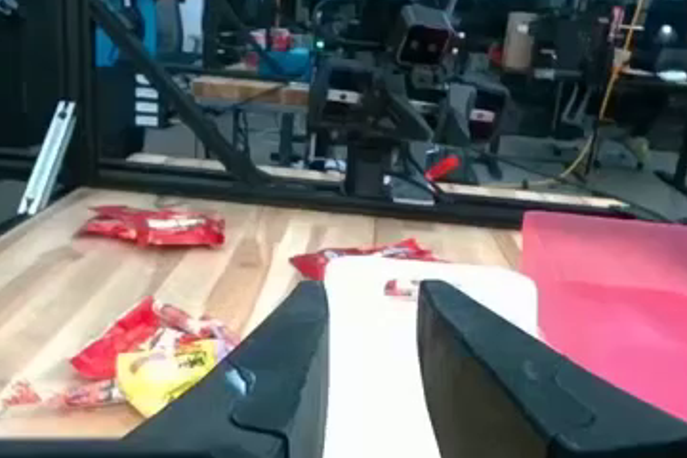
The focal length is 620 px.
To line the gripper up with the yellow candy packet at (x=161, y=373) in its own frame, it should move 11.3 cm to the left and 16.9 cm down.
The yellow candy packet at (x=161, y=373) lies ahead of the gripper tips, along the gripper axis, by 22.1 cm.
